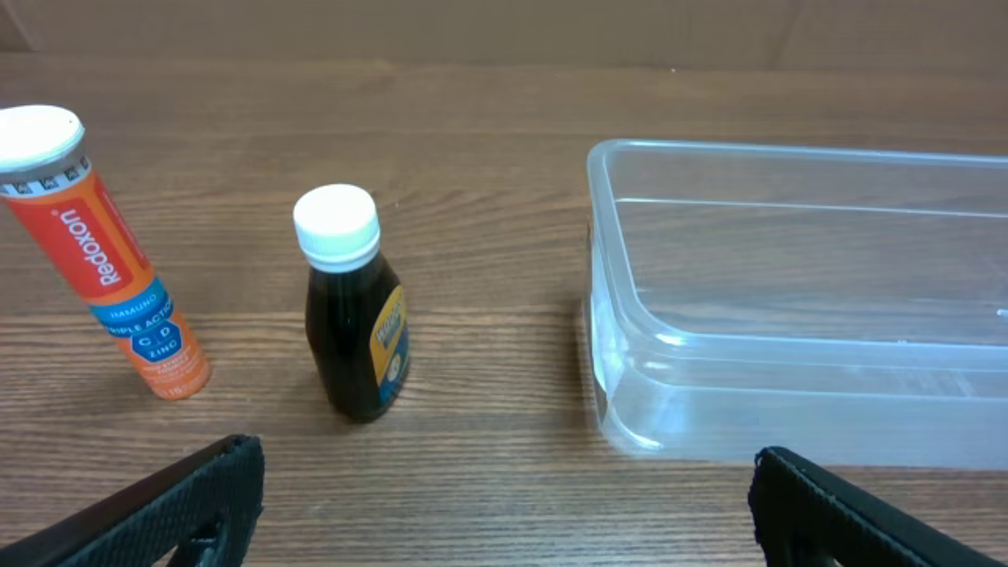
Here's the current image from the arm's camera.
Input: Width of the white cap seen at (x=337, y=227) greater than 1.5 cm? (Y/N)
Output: Y.
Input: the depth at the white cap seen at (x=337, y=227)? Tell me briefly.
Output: Depth: 17.9 cm.
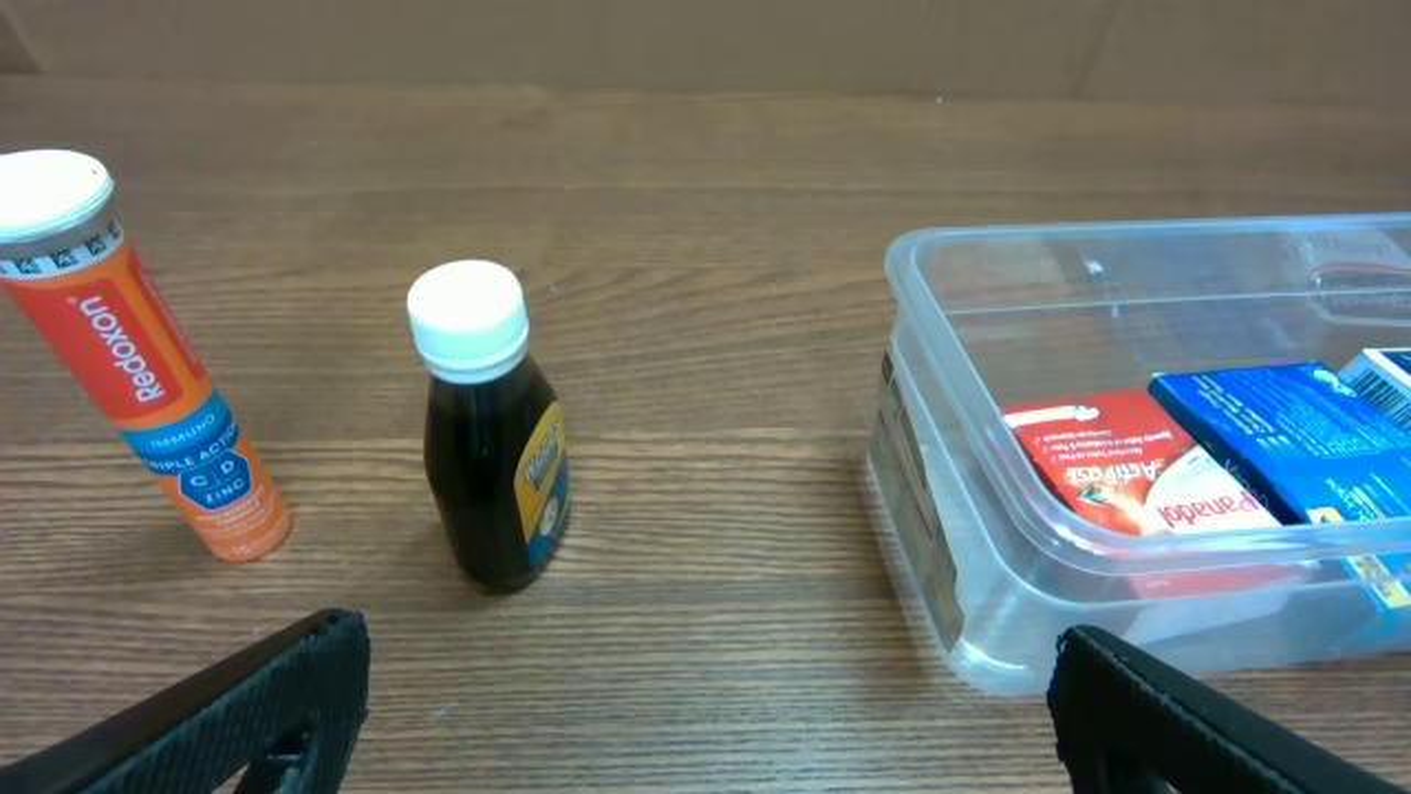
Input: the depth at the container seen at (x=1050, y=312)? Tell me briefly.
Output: Depth: 27.7 cm.
